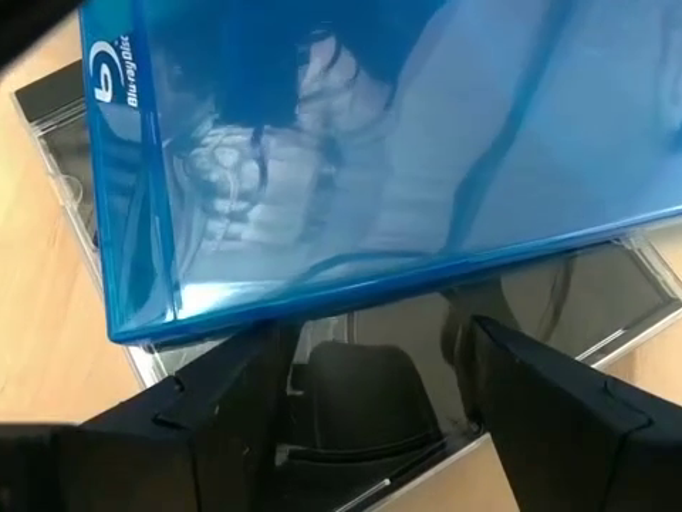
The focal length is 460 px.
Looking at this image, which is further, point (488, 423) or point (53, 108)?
point (53, 108)

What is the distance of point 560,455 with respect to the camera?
0.07m

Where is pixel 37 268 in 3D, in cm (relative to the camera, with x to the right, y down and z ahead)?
(-7.9, 0.3, 11.8)

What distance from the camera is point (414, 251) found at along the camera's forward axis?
10.8 centimetres

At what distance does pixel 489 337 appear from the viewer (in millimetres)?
93

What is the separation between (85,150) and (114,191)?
0.090ft

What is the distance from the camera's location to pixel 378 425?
0.11 metres

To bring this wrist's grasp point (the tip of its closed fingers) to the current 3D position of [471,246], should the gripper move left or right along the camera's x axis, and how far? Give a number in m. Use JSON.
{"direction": "right", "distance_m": 0.021}

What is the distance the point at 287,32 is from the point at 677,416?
0.12 metres

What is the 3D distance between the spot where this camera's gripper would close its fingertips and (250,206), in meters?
0.04

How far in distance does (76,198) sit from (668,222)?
15.0cm

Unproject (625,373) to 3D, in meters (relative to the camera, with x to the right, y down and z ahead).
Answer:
(0.069, 0.028, 0.110)

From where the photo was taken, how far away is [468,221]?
109 mm

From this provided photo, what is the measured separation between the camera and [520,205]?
0.11 metres

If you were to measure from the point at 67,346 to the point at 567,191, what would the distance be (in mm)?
129

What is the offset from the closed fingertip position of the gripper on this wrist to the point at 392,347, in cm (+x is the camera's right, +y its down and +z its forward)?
(0.4, 0.2, 0.2)

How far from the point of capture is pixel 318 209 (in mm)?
111

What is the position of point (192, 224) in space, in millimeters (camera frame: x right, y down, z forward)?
(-34, -7, 107)

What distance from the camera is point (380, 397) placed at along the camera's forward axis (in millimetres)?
108

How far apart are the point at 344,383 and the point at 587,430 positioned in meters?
0.06

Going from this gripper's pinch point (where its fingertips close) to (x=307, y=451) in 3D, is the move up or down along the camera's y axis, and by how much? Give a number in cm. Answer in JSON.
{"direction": "down", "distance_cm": 2.4}

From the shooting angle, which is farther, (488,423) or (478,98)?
(478,98)

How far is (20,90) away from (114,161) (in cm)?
4.9

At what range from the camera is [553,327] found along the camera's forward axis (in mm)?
113

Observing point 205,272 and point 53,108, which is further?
point 53,108
